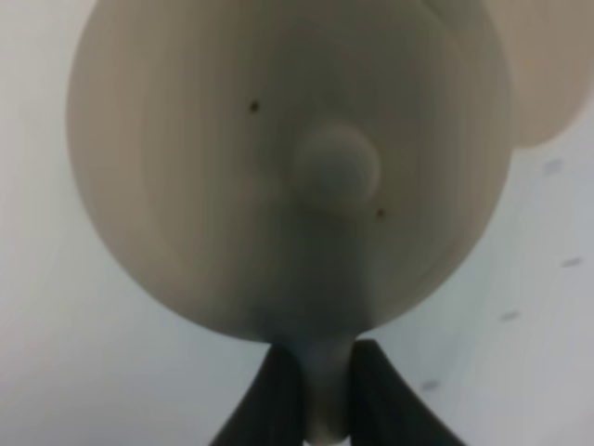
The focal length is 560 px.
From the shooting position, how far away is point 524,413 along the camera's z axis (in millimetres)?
418

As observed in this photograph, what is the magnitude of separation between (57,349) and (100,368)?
21mm

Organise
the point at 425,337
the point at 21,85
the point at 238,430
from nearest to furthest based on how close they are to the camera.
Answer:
the point at 238,430 < the point at 21,85 < the point at 425,337

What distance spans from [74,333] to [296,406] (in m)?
0.17

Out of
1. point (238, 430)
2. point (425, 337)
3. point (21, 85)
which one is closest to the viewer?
point (238, 430)

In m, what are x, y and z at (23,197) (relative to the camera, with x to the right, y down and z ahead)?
(-0.103, -0.011, 0.215)

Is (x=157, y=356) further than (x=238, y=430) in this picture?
Yes

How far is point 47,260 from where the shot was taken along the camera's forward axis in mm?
225

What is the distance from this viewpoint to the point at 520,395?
0.41m

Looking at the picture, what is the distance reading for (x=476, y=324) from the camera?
36.6 centimetres

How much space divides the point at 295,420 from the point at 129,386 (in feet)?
0.60

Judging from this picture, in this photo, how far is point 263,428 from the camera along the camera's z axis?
84 millimetres

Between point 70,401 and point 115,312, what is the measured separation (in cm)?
4.4

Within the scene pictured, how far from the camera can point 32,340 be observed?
0.23m

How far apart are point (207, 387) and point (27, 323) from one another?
92 millimetres

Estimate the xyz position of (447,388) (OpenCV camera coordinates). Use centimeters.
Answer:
(10.0, 10.6, 36.8)

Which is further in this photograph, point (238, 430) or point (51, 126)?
point (51, 126)

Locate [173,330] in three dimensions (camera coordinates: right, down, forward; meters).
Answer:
(-0.057, 0.048, 0.261)

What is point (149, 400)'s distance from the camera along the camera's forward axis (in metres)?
0.27

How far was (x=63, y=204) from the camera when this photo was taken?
223 millimetres

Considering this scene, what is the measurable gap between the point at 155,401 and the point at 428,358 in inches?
6.76

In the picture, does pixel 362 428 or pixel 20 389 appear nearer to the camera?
pixel 362 428

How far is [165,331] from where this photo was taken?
25.9 centimetres
